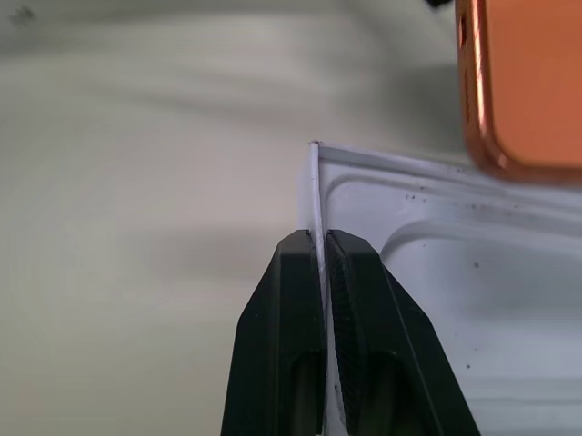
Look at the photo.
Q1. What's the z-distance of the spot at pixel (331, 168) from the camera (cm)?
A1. Approximately 11.1 cm

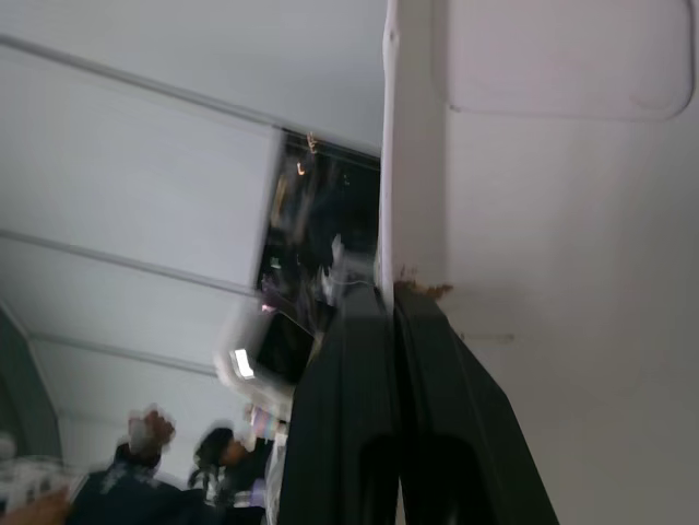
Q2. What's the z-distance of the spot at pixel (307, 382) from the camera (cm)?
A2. Approximately 6.8 cm

